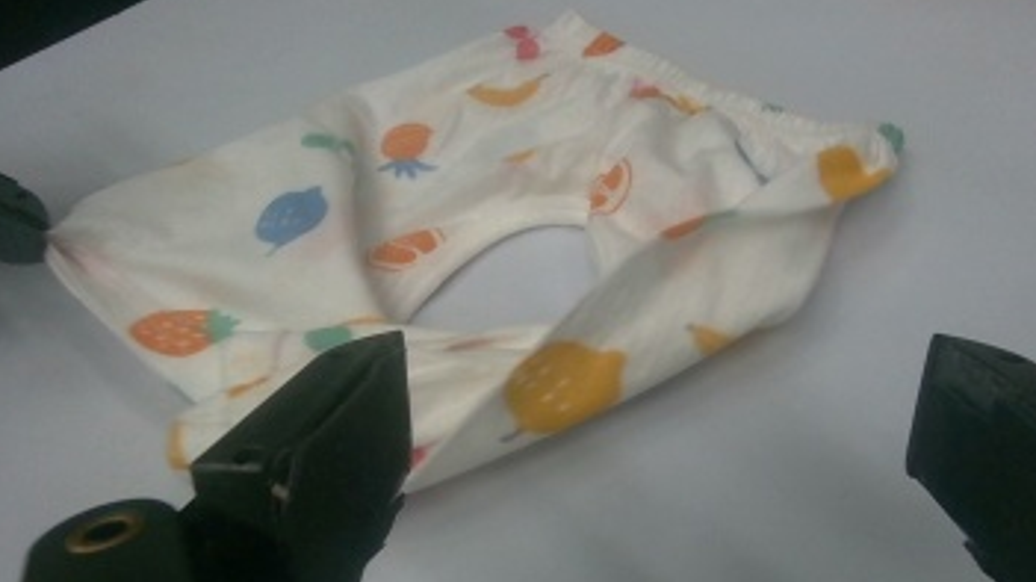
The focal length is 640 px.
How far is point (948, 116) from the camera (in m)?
0.26
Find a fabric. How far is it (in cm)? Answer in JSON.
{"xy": [267, 252], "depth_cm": 23.3}
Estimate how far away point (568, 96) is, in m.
0.29
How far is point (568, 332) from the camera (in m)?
0.18
